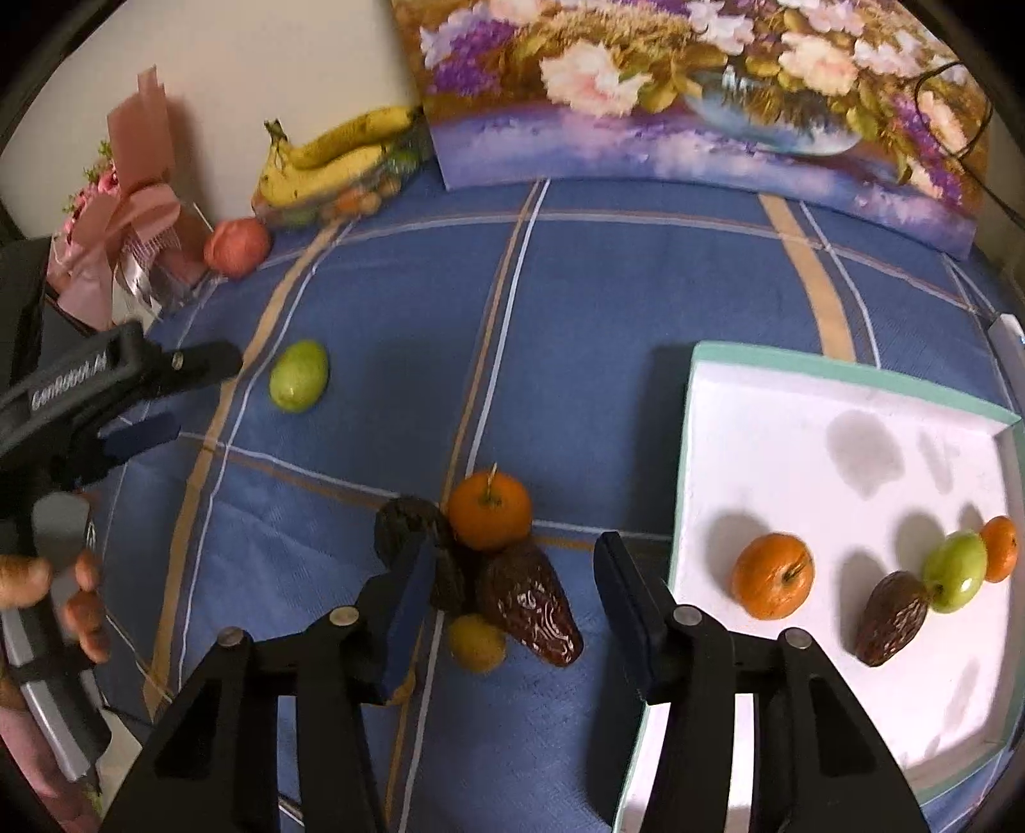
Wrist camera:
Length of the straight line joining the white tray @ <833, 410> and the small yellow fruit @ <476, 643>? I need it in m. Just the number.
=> 0.210
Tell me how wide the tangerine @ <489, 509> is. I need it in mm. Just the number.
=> 35
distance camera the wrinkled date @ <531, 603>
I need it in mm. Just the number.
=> 138
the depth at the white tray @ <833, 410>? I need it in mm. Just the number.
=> 158
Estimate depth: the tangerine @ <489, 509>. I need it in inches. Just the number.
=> 6.1
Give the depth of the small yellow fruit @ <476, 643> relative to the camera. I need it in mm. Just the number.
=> 138
